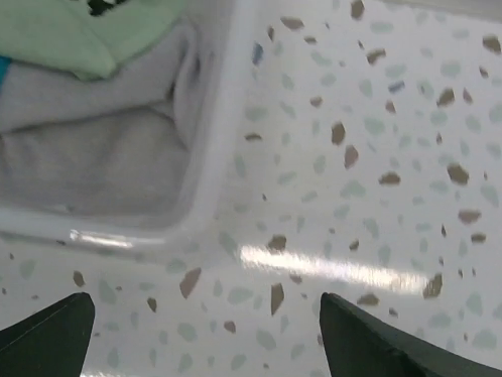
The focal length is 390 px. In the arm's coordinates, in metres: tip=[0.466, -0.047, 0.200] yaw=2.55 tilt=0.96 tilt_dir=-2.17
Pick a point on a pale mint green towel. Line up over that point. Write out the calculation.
Pale mint green towel: pixel (48, 29)
Going straight down, the gripper lands at: (211, 291)
Gap right in the image ≈ -0.116 m
Gap up in the image ≈ 0.185 m
Image right, in the arm's axes = (cos(yaw), sin(yaw)) = (cos(2.55), sin(2.55)) = (-0.830, 0.558)
Image up, in the arm's axes = (-sin(yaw), cos(yaw)) = (-0.558, -0.830)
Move = gap right · image right + gap up · image up = -0.116 · (-0.830, 0.558) + 0.185 · (-0.558, -0.830) = (-0.007, -0.218) m
Goal = tip + move = (0.466, -0.047) + (-0.007, -0.218) = (0.459, -0.265) m
Length of the move = √((-0.007)² + (-0.218)²) = 0.218 m
Lined up already (within 0.02 m)? 0.218 ≥ 0.02, so no
